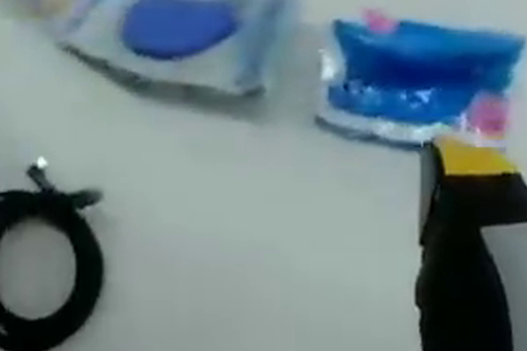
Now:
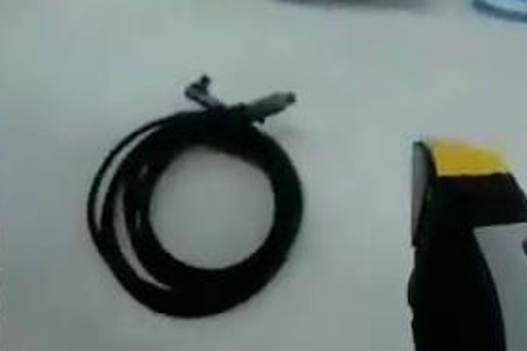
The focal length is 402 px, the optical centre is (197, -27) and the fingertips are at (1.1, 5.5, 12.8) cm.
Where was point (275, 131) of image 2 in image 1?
[91, 217]
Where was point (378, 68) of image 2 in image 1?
[198, 175]
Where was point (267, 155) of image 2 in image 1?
[78, 235]
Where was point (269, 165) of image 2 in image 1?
[77, 243]
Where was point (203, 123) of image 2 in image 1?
[37, 201]
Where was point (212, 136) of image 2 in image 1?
[45, 211]
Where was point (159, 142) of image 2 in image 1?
[2, 210]
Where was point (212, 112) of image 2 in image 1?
[44, 194]
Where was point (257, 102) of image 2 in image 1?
[76, 193]
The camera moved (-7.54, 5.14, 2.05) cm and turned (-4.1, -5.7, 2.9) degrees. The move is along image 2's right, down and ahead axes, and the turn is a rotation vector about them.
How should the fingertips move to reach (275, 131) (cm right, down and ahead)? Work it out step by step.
Match in image 1: (91, 217)
Lens distortion: too large to triangulate
Depth ~ 19.9 cm
Right of the camera ~ 4.1 cm
Down from the camera ~ 8.4 cm
From the fingertips = (right, down, depth) - fingertips = (4.1, 8.4, 19.9) - (1.1, 5.5, 12.8) = (3.0, 2.9, 7.1) cm
If I closed now, would that point be between the fingertips? no
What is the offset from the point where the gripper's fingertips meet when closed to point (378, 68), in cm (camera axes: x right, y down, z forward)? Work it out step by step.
Match in image 1: (198, 175)
Lens distortion: too large to triangulate
Depth ~ 20.7 cm
Right of the camera ~ 10.3 cm
Down from the camera ~ 5.4 cm
From the fingertips = (right, down, depth) - fingertips = (10.3, 5.4, 20.7) - (1.1, 5.5, 12.8) = (9.2, -0.1, 7.9) cm
If I closed now, would that point be between the fingertips? no
